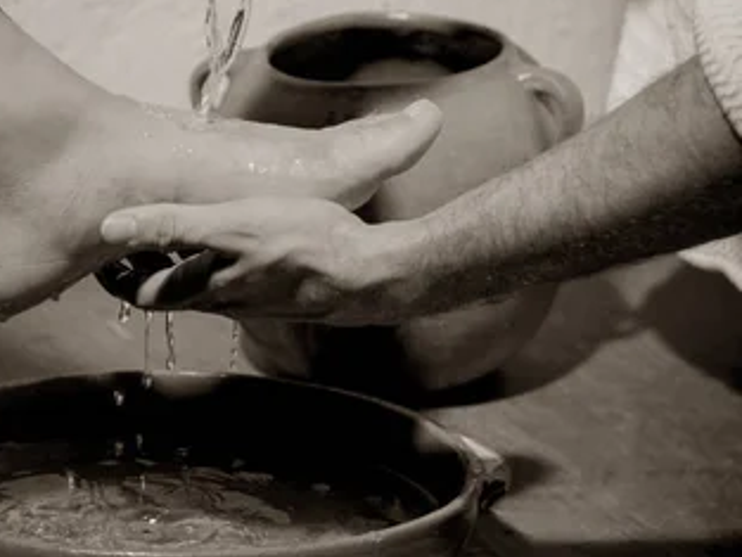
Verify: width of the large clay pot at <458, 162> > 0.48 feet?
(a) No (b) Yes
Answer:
b
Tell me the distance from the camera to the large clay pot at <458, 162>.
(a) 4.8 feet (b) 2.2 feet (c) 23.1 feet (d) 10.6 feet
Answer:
a
